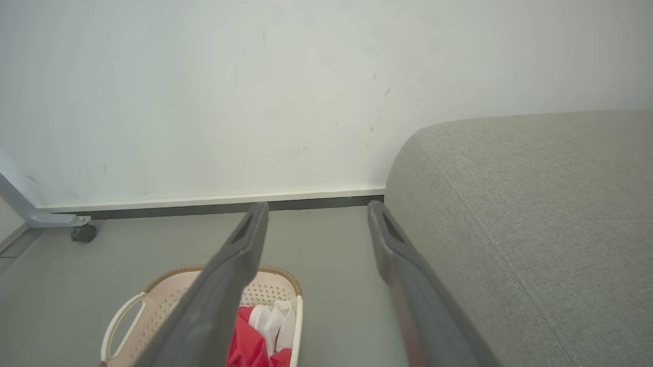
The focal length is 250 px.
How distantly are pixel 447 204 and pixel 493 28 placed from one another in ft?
1.459

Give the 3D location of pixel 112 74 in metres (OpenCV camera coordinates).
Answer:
(-0.478, -0.289, 0.525)

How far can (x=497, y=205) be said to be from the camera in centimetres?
28.1

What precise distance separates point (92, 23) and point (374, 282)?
0.816m

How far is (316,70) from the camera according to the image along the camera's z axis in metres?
0.542

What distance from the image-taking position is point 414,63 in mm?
539

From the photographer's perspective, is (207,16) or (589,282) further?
(207,16)

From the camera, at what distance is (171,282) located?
472 millimetres

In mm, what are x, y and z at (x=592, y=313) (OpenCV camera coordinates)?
(198, 82, 173)

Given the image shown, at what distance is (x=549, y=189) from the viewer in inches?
10.60

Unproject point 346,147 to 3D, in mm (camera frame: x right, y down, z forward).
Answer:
(51, -150, 659)

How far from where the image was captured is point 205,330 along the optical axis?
0.200ft

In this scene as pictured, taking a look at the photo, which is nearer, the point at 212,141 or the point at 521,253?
the point at 521,253

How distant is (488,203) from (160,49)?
66.6 cm

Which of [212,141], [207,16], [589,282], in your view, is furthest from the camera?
[212,141]

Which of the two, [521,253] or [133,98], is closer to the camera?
[521,253]

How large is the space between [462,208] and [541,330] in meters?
0.154

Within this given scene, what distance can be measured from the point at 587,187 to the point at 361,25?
1.542 feet

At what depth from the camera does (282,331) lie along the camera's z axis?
462 mm

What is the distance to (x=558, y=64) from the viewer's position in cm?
54.3

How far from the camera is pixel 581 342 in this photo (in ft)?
0.544

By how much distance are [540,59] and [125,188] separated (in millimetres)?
1127

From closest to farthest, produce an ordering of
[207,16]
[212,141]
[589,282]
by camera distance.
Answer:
[589,282] < [207,16] < [212,141]
